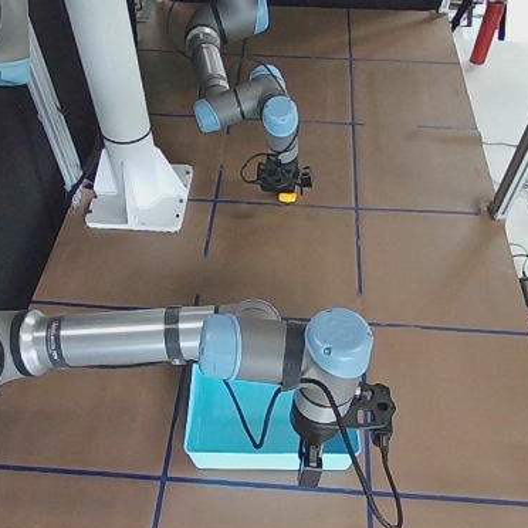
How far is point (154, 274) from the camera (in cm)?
132.0
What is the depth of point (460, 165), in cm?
157.7
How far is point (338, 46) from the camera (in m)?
1.972
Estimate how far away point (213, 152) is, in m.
1.615
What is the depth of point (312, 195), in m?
1.493
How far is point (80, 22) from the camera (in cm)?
105.5
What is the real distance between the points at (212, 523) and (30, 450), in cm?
40.2
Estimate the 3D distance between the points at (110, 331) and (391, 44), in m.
1.802
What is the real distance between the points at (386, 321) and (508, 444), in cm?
37.2
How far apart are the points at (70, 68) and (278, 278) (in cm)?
66.4
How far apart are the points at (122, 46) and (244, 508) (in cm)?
97.9
